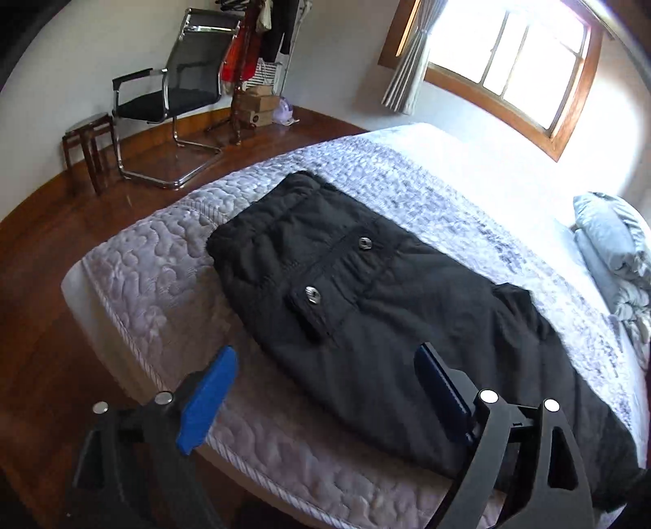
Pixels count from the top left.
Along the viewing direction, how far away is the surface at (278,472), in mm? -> Approx. 138 millimeters
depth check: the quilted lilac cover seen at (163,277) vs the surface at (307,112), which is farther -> The surface at (307,112)
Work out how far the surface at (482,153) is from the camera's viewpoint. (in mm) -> Approx. 1388 millimeters
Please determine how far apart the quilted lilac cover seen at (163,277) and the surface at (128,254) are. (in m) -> Approx. 0.064 meters
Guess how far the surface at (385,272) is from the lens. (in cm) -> Approx. 22.3 centimeters
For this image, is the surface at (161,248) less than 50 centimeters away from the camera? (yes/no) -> Yes
